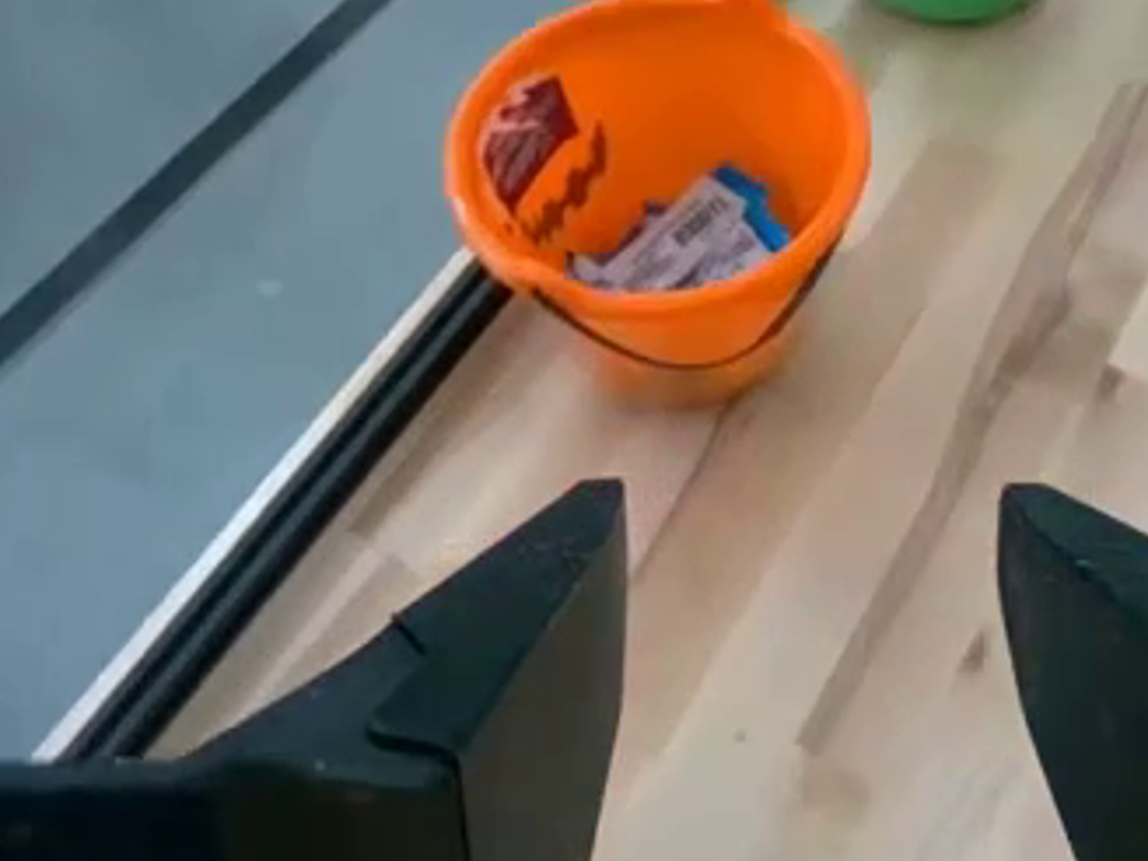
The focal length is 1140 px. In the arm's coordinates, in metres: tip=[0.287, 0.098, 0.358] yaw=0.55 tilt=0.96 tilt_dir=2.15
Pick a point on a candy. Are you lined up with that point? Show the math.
Candy: at (687, 239)
Going straight down, the gripper lands: below the picture
Error right in the picture ≈ -0.040 m
Error up in the picture ≈ 0.289 m
Picture right, in the arm's axes = (cos(yaw), sin(yaw)) = (cos(0.55), sin(0.55)) = (0.853, 0.523)
Picture up, in the arm's axes = (-sin(yaw), cos(yaw)) = (-0.523, 0.853)
Move = error right × picture right + error up × picture up = -0.040 × (0.853, 0.523) + 0.289 × (-0.523, 0.853) = (-0.185, 0.226) m
Goal = tip + move = (0.287, 0.098) + (-0.185, 0.226) = (0.102, 0.324) m
Distance to move = √((-0.185)² + 0.226²) = 0.292 m
Lined up (within 0.02 m)? 0.292 ≥ 0.02, so no
